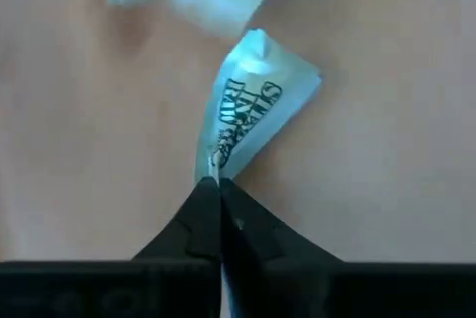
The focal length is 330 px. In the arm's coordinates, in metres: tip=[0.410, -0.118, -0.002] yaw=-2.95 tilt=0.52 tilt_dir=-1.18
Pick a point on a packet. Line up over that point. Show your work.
Packet: pixel (267, 82)
Where the gripper would land: (220, 197)
Error right in the image ≈ 0.015 m
Error up in the image ≈ 0.036 m
Image right, in the arm's axes = (cos(yaw), sin(yaw)) = (cos(-2.95), sin(-2.95)) = (-0.982, -0.190)
Image up, in the arm's axes = (-sin(yaw), cos(yaw)) = (0.190, -0.982)
Move = error right * image right + error up * image up = 0.015 * (-0.982, -0.190) + 0.036 * (0.190, -0.982) = (-0.008, -0.038) m
Goal = tip + move = (0.410, -0.118) + (-0.008, -0.038) = (0.402, -0.156) m
Distance to move = sqrt((-0.008)^2 + (-0.038)^2) = 0.039 m
Lined up before the move (within 0.02 m)? 0.039 >= 0.02, so no
